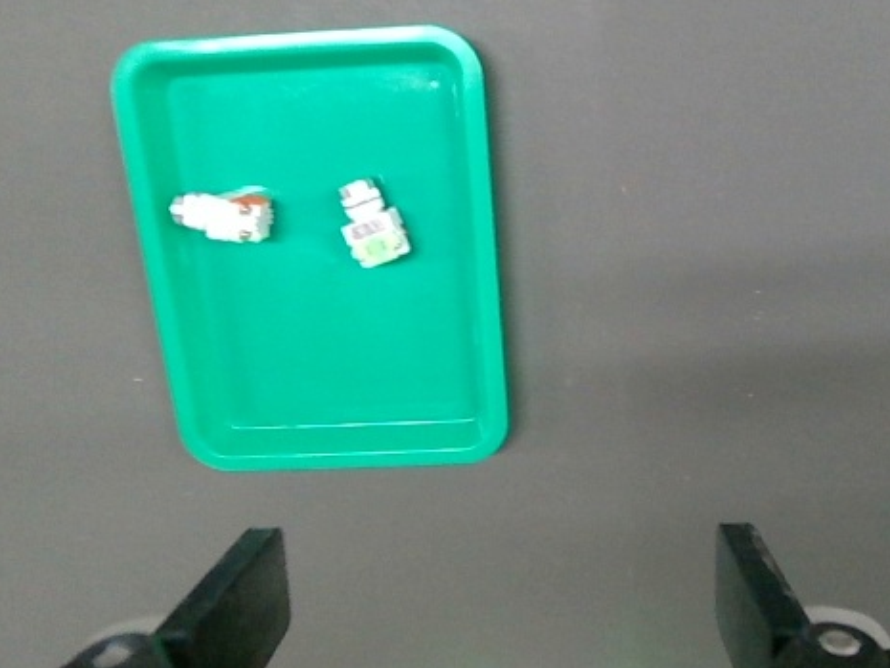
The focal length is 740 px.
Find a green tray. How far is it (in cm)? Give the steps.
Location: (309, 358)
Endpoints: (295, 32), (325, 468)
Span in pixels = √((325 − 295)² + (468 − 32)²) = 437 px
Real span ≈ 33.4 cm
Distance from the camera = focal length × real span ÷ span in pixels = 740 × 33.4 ÷ 437 = 56.6 cm
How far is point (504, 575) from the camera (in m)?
0.654
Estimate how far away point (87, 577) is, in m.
0.665
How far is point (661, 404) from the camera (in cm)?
60.7
